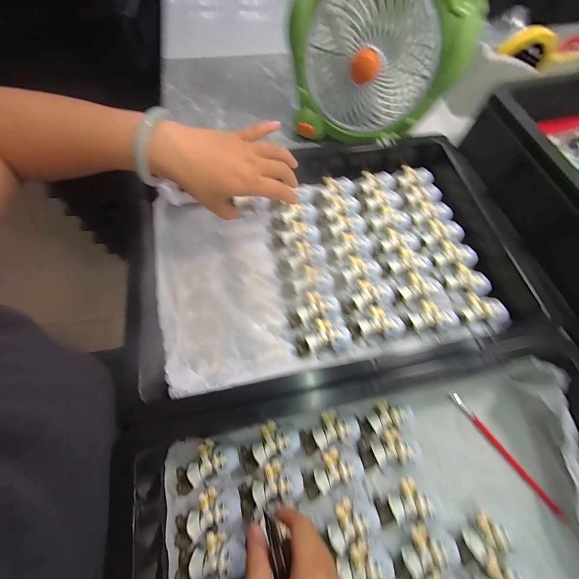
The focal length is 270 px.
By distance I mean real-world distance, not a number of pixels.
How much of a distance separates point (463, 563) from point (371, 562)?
0.096m

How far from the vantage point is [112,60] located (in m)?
0.585

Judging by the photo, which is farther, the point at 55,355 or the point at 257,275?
the point at 257,275

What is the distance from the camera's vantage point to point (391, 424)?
0.299 m

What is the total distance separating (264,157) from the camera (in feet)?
0.917

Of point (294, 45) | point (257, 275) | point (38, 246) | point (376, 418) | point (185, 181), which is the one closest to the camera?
point (185, 181)

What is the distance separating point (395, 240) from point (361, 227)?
1.99 inches

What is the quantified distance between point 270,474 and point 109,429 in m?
0.157

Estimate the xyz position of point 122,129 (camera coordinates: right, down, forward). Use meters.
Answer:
(-0.152, -0.146, 0.245)

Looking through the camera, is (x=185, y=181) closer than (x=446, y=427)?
Yes

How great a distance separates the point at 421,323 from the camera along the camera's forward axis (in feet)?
1.060

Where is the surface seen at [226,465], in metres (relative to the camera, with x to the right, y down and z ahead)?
(-0.064, 0.177, 0.272)

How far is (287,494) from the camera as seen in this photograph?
266mm

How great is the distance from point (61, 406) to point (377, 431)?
0.951 feet

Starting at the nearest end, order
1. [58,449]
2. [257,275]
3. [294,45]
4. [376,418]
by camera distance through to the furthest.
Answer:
[58,449], [376,418], [257,275], [294,45]

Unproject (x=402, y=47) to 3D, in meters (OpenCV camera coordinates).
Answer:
(0.185, -0.394, 0.439)

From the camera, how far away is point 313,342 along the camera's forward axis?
12.22 inches

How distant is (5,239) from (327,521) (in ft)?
4.094

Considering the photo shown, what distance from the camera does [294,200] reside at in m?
0.303

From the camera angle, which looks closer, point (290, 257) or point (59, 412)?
point (59, 412)

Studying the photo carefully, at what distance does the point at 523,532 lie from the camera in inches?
10.96

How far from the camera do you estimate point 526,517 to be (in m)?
0.283

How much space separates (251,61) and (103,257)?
3.140 ft
